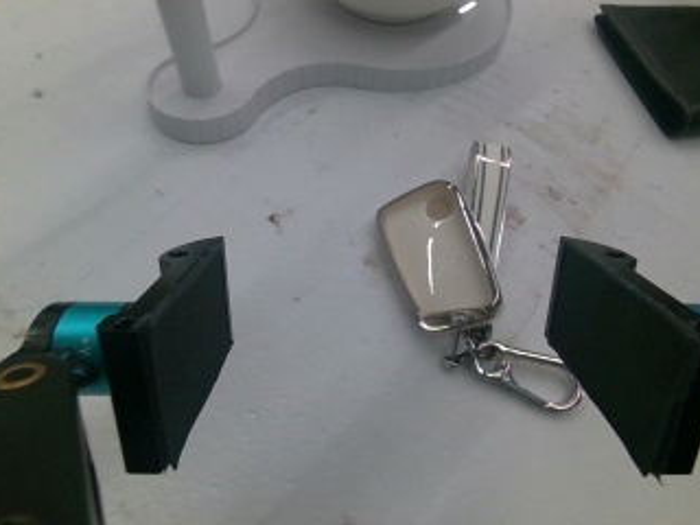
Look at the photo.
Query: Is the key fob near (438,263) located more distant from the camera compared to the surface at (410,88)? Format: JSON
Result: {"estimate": false}
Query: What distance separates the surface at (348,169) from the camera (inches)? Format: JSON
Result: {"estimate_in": 9.7}
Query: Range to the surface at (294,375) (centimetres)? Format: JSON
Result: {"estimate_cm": 19.0}
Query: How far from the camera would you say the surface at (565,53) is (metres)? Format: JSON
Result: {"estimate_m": 0.311}
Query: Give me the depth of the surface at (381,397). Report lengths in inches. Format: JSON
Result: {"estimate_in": 7.4}
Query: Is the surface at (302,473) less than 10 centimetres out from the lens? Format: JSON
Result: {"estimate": false}
